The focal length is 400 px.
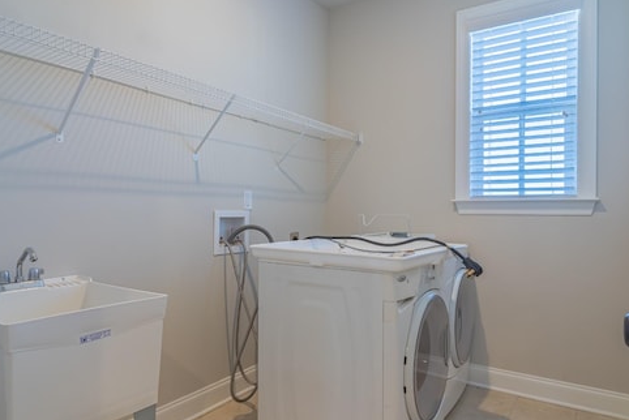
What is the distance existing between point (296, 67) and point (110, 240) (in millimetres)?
1844

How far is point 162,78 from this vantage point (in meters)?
1.80

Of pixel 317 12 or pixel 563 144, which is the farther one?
pixel 317 12

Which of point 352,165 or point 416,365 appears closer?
point 416,365

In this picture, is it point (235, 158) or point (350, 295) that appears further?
point (235, 158)

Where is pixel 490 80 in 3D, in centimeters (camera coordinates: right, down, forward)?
(111, -83, 265)

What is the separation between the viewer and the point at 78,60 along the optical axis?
157 centimetres

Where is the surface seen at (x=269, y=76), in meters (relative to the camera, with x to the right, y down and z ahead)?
(-0.30, -0.88, 2.65)

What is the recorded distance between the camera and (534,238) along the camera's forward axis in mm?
2506

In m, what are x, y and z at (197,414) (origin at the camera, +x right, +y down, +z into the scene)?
(-0.63, 1.09, 2.12)

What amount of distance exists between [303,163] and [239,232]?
0.90m

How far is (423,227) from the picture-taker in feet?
9.31

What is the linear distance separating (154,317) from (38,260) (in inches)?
22.6

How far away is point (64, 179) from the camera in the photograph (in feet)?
5.15

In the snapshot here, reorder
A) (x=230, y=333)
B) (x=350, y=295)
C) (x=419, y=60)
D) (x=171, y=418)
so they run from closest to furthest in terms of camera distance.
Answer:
1. (x=350, y=295)
2. (x=171, y=418)
3. (x=230, y=333)
4. (x=419, y=60)

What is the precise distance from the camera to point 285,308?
1.69 meters

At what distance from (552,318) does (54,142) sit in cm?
276

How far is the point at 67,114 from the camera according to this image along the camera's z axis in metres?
1.51

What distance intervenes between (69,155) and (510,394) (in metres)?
2.74

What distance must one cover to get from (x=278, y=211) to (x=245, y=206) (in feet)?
1.09

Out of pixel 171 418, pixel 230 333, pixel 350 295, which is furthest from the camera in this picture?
pixel 230 333

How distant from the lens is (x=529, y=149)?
2535 millimetres

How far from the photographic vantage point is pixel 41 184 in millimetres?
1495
